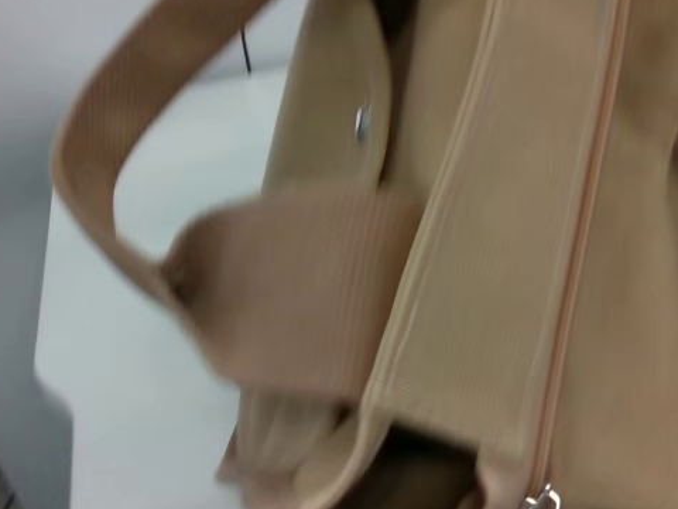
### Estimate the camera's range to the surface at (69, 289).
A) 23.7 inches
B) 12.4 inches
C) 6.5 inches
A

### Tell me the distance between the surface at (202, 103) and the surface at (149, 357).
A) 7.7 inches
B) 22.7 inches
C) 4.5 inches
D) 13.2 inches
D

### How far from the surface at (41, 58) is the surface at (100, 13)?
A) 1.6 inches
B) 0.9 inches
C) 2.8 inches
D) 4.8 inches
C

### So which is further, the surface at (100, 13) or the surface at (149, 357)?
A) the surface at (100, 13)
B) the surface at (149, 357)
A

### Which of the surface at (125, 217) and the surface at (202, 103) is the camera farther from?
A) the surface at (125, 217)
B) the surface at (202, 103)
B

